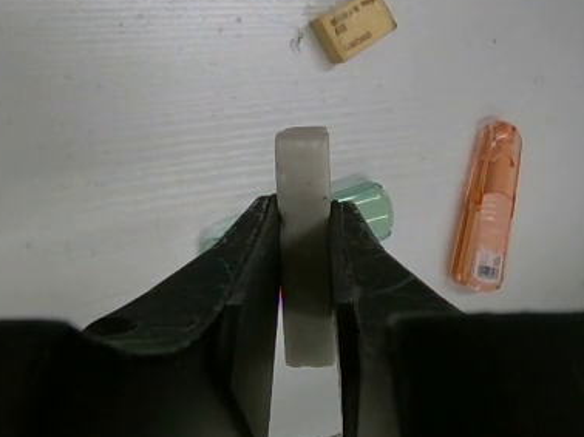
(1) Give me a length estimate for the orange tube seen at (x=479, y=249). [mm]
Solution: 85 millimeters end to end.
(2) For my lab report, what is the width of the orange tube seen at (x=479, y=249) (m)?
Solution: Probably around 0.026 meters.
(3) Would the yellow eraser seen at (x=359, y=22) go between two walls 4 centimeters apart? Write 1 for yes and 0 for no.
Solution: 1
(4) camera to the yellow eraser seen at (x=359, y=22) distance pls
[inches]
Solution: Estimated at 10.5 inches.
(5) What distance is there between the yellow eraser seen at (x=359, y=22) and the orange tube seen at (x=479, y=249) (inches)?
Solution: Somewhere around 4.9 inches.
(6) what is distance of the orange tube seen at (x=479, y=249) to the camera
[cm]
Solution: That's 29.5 centimeters.
